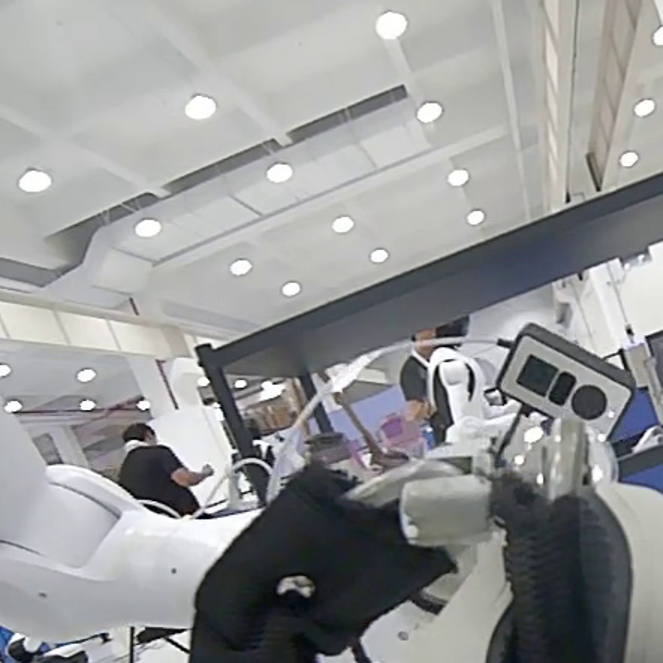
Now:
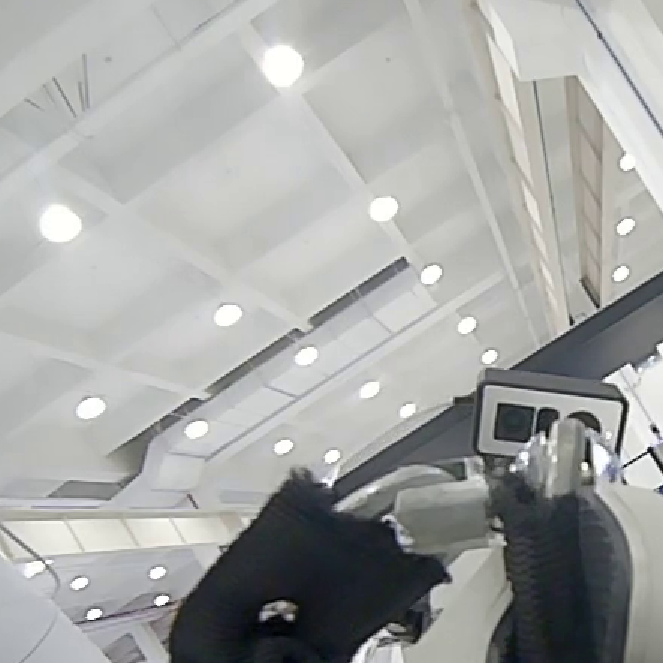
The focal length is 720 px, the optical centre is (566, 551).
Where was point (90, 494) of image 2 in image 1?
[22, 277]
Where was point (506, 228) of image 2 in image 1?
[519, 79]
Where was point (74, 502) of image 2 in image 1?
[4, 281]
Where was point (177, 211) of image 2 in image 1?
out of view
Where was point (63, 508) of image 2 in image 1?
out of view
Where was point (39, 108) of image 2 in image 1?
out of view
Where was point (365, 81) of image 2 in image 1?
out of view
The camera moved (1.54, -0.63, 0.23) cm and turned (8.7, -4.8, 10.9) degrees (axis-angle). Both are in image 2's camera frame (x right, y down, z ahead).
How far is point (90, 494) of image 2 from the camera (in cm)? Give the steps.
In image 1: (22, 277)
Lens distortion: too large to triangulate
Estimated depth ≈ 660.9 cm
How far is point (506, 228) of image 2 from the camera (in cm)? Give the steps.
In image 1: (519, 79)
Lens distortion: too large to triangulate
Estimated depth ≈ 669.5 cm
